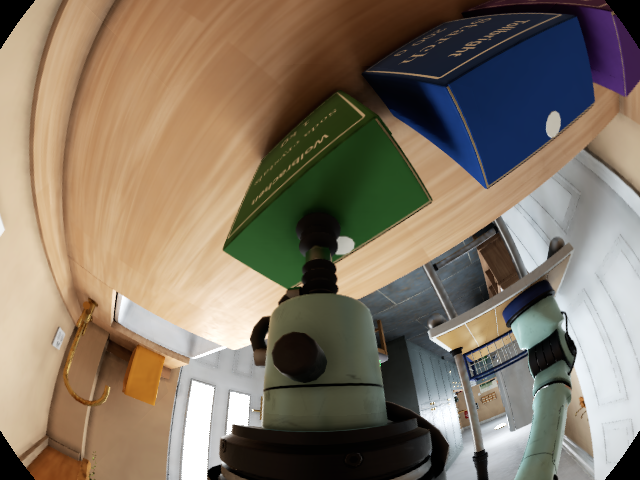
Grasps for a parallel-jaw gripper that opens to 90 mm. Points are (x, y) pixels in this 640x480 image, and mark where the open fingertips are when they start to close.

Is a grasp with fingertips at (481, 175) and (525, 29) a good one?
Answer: No

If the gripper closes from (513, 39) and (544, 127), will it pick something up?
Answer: No

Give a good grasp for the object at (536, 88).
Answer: [[498, 11], [544, 150]]

